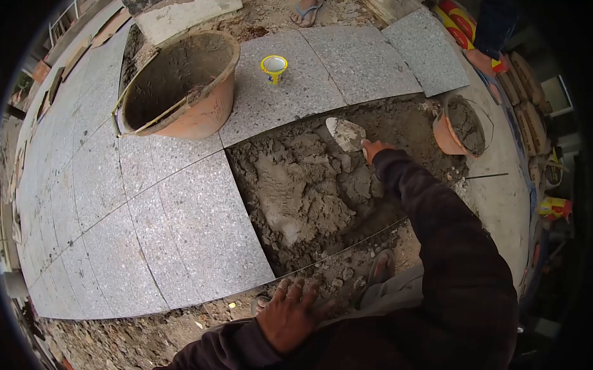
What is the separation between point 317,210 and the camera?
1.718 feet

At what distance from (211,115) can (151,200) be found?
0.33 meters

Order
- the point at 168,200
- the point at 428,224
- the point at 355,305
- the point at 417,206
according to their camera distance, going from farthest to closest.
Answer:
1. the point at 355,305
2. the point at 168,200
3. the point at 417,206
4. the point at 428,224

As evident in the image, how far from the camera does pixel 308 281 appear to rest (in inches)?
22.03

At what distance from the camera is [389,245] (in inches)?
23.71

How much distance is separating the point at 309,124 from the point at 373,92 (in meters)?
0.26

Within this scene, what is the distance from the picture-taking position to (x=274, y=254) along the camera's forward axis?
1.796 ft

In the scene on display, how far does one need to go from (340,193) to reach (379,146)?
17.0 cm

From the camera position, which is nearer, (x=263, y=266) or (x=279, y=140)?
(x=263, y=266)

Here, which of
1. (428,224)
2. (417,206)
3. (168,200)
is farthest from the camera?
(168,200)

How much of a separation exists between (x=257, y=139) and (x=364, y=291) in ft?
2.02

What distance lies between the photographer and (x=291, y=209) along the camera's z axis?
1.761ft

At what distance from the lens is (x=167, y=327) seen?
1.603 ft

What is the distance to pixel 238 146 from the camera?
1.801 ft

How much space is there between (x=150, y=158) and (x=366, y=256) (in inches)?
30.74

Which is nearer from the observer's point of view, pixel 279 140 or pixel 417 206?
pixel 417 206

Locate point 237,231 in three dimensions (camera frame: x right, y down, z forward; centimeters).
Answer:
(-16.2, 12.6, 50.1)

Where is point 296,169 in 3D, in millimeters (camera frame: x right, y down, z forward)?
(0, -42, 511)

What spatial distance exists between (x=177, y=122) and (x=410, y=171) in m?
0.49

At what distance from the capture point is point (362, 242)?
22.58 inches

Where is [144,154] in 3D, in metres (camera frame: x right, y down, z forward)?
(-0.501, -0.112, 0.494)

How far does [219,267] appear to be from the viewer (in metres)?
0.49
